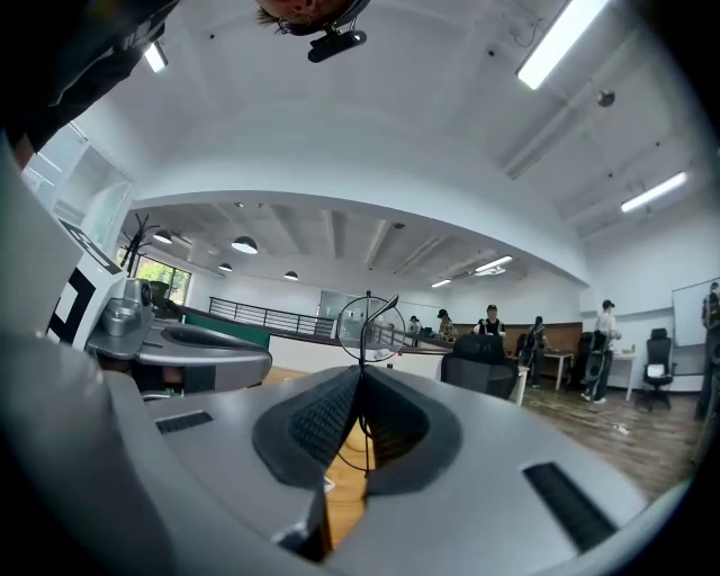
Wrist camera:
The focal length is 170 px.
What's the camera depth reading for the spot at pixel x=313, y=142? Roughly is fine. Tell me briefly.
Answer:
Its depth is about 5 ft.
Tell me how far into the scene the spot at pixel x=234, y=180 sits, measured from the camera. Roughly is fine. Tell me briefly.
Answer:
Looks like 4 ft.
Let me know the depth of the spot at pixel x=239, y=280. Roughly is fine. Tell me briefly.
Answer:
About 19 ft.
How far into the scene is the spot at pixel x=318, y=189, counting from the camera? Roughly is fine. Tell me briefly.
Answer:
Roughly 4 ft.
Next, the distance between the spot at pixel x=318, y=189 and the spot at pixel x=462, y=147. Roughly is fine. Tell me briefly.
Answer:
~7 ft
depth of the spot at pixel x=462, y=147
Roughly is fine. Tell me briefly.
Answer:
Roughly 6 ft.
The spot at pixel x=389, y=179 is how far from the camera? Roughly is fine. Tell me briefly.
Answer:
Maybe 5 ft.
